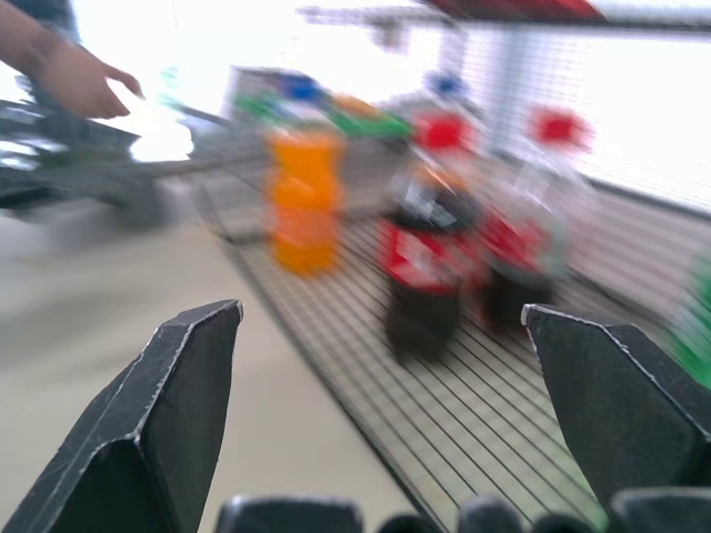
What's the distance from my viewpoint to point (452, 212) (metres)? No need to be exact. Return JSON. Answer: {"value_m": 0.27}
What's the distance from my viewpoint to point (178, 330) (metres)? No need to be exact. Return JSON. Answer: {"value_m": 0.08}
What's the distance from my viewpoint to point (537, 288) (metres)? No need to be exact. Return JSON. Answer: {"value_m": 0.30}
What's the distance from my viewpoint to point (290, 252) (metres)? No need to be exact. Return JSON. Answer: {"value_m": 0.41}
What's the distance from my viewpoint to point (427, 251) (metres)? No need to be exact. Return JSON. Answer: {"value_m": 0.27}
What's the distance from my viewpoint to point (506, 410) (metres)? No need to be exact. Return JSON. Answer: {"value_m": 0.29}
